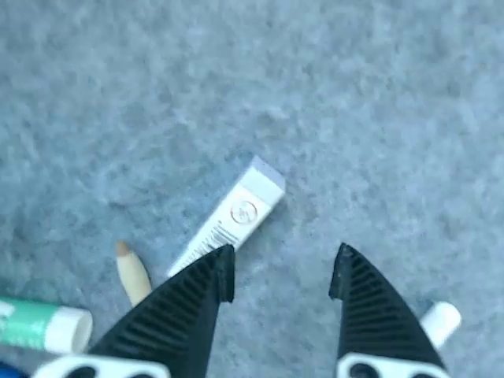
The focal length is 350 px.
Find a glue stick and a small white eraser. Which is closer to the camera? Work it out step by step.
Glue stick: at (39, 326), depth ≈ 15.8 cm
Small white eraser: at (237, 211), depth ≈ 13.2 cm
Comparison: 13.2 < 15.8
Closer: small white eraser
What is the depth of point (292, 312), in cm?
16.3
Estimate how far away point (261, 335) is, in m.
0.169
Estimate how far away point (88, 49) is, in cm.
13.1
